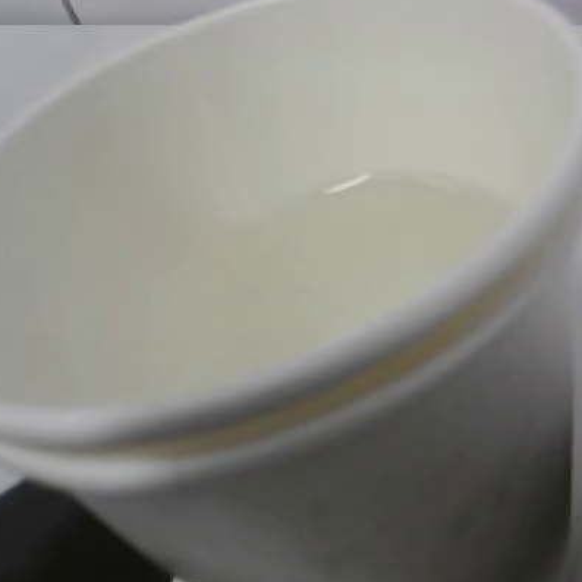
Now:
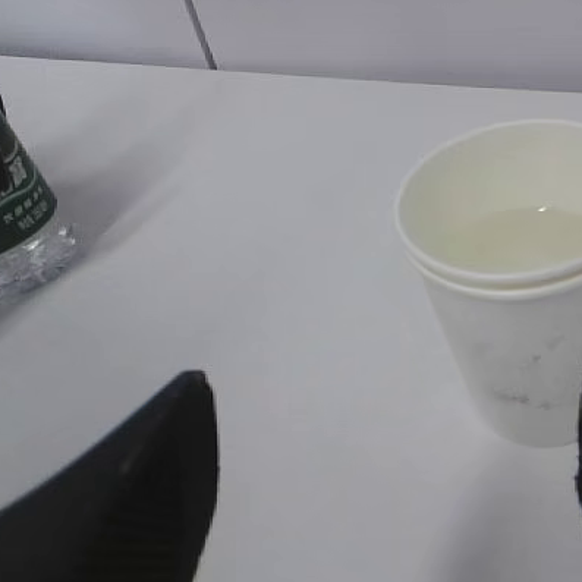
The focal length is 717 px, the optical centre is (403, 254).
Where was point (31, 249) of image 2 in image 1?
out of view
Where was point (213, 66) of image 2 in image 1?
[74, 20]
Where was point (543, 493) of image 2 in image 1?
out of view
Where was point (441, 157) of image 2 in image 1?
[146, 70]
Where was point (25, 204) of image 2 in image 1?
out of view
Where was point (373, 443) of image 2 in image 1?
out of view
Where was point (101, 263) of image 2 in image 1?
out of view
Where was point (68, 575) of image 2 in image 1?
on the gripper
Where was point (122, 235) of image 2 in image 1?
out of view
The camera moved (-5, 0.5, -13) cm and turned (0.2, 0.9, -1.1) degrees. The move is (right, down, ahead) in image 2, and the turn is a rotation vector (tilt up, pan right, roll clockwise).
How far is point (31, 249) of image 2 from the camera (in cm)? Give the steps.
Match in image 1: out of view, so can't triangulate
Depth ≈ 36.6 cm
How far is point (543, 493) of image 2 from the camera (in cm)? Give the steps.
Match in image 1: out of view, so can't triangulate
Depth ≈ 23.2 cm
